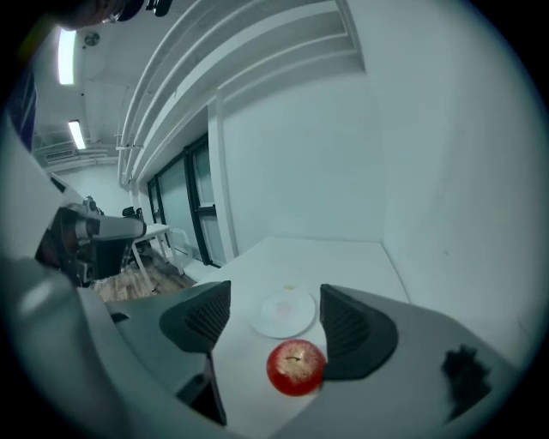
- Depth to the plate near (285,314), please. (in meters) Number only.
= 0.252
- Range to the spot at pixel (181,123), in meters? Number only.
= 0.926
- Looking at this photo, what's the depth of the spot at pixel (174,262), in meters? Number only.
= 1.851
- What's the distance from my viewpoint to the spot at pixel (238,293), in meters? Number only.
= 0.332
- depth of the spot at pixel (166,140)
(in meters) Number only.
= 1.143
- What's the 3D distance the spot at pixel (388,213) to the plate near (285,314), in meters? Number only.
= 0.523
